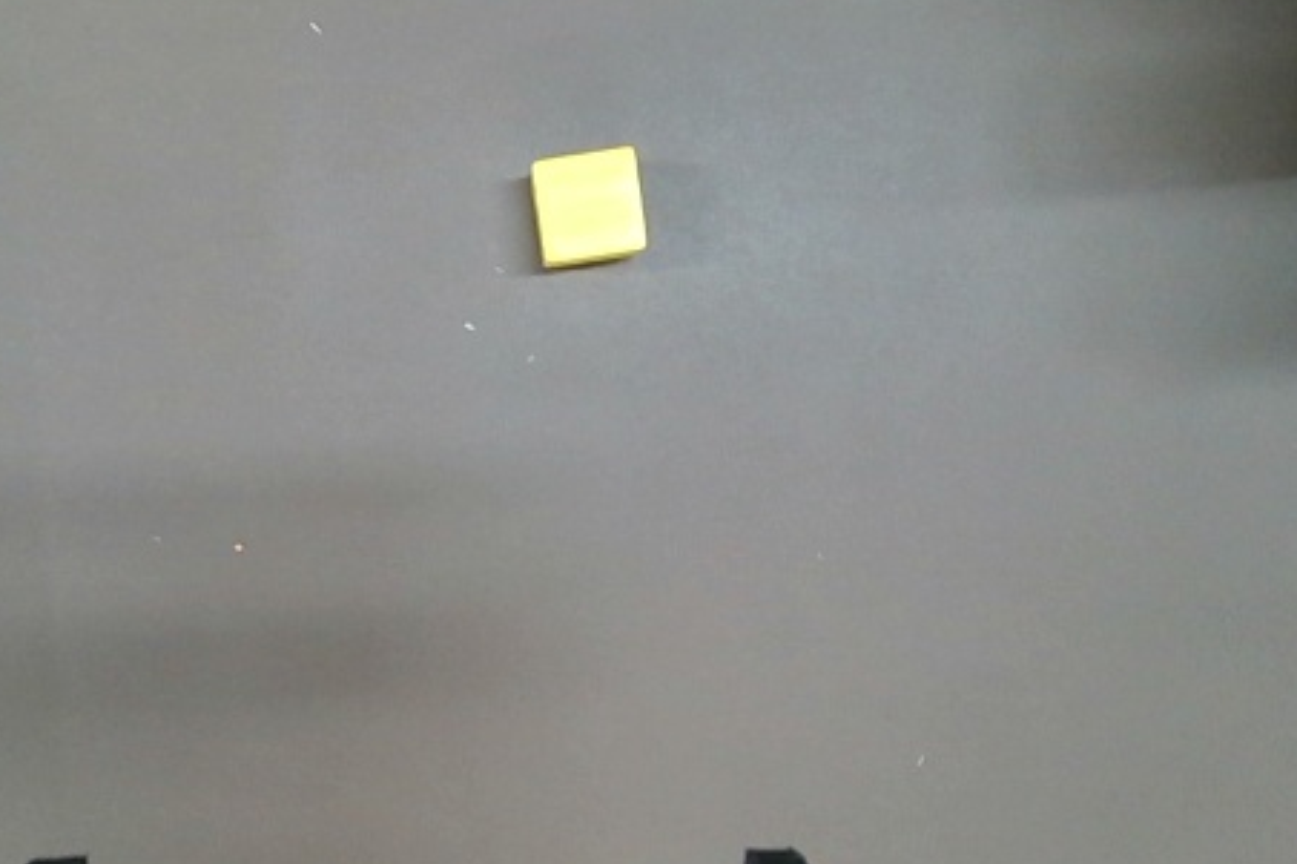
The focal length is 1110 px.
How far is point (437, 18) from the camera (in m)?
0.568
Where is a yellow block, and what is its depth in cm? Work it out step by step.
Pixel: (589, 208)
Edge pixels: (581, 153), (596, 261)
Apparent size = √((596 - 581)² + (261 - 153)²) = 109 px
True size ≈ 5.2 cm
Distance = focal length × true size / apparent size = 1110 × 5.2 / 109 = 53.0 cm
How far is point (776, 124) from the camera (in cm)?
56.9
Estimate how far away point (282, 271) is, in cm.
58.6
